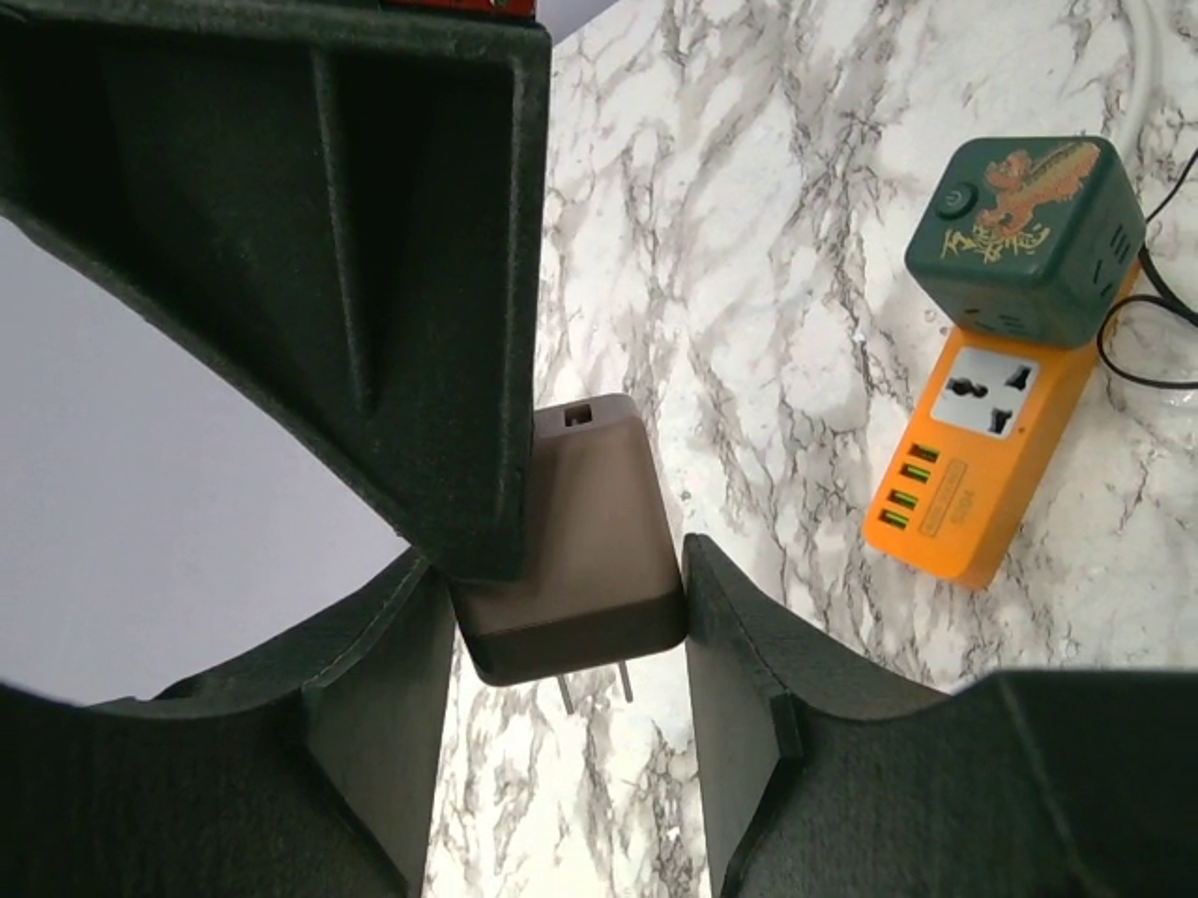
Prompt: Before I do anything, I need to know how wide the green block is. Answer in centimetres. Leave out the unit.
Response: 7.5

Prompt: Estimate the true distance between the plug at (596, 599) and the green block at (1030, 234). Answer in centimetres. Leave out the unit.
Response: 21.3

